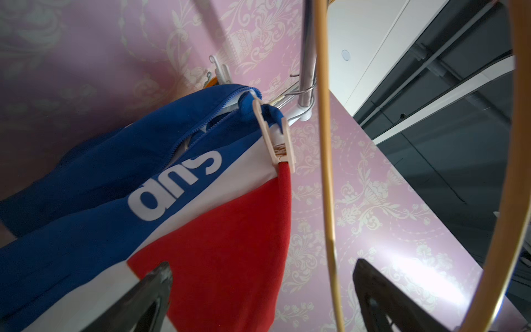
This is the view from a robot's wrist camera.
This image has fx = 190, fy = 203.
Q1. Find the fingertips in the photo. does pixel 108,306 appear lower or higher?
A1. Lower

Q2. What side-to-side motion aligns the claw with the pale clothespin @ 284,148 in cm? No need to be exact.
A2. Right by 2 centimeters

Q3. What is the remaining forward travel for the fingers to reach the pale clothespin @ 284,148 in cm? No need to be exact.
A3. 11 centimeters

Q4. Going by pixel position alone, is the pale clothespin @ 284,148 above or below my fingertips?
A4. Above

